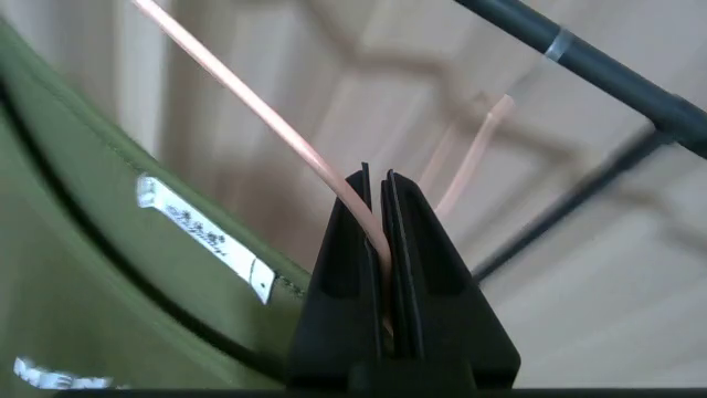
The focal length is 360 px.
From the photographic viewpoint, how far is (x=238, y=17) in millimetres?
477

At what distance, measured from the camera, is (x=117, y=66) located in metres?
0.53

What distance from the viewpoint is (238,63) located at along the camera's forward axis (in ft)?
1.70

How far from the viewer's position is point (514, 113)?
515 millimetres

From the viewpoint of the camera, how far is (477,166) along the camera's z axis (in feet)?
1.92

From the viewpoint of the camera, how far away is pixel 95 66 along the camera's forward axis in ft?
1.74

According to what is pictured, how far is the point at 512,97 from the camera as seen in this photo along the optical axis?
1.642ft

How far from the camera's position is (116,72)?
1.756 ft

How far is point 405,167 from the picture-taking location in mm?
619
